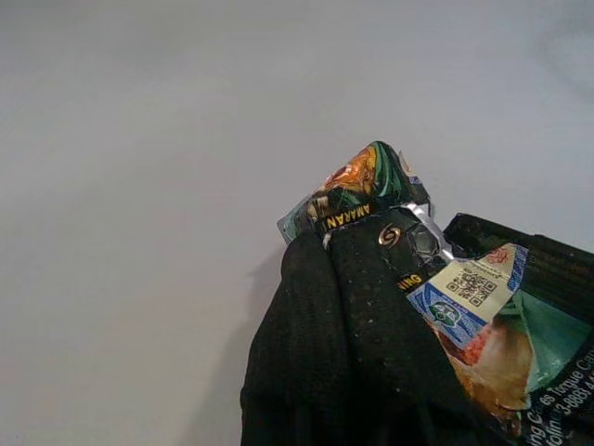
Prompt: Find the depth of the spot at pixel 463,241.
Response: 11.0 cm

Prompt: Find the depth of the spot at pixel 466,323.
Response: 9.4 cm

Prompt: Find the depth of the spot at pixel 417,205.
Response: 11.4 cm

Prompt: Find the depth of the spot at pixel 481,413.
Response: 8.1 cm

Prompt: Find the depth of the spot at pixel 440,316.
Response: 9.6 cm

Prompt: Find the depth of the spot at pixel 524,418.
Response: 8.1 cm

